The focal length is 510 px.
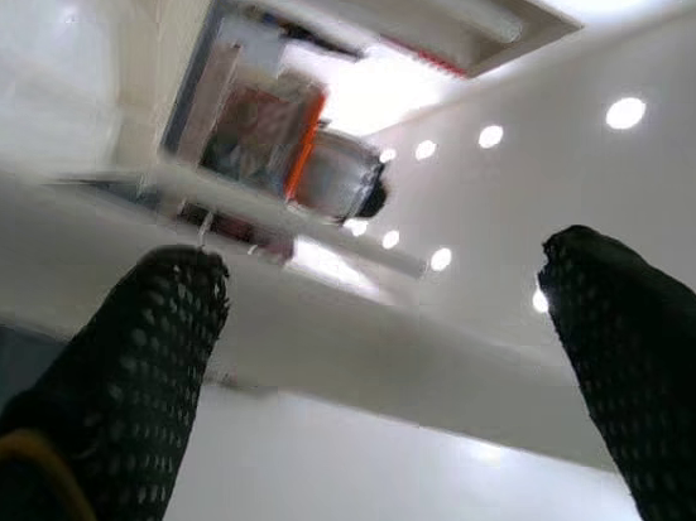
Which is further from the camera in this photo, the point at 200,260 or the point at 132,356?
the point at 200,260

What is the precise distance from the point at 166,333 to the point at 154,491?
2.1cm

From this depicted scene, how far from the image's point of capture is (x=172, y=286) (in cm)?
7.8

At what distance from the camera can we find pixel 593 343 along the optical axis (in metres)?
0.082

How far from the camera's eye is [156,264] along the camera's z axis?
0.082m

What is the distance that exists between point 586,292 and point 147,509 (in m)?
0.072

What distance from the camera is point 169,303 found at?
75 mm

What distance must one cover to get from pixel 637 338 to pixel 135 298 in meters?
0.070

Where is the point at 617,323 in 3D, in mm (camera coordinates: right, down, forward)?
(39, 9, 76)

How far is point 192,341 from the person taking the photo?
8.1cm

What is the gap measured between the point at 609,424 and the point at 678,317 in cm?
2.0

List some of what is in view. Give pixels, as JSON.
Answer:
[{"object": "lit ceiling", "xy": [643, 107]}]

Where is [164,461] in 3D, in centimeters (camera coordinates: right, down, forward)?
(-2.6, 2.8, 7.2)

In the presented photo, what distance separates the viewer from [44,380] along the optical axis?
2.58 inches

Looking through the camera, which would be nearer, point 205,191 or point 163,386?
point 163,386

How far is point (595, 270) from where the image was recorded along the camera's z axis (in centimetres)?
8.2

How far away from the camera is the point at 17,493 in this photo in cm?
6.2
